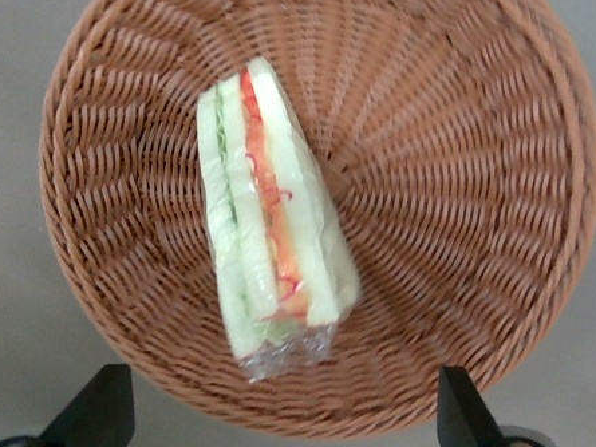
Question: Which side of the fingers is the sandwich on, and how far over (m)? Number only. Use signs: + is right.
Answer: -0.012

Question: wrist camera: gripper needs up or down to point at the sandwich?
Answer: up

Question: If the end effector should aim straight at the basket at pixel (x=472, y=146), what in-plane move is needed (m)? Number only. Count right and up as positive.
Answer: (+0.096, +0.064)

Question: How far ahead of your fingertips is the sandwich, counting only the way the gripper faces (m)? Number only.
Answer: 0.073

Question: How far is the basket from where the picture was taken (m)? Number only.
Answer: 0.299

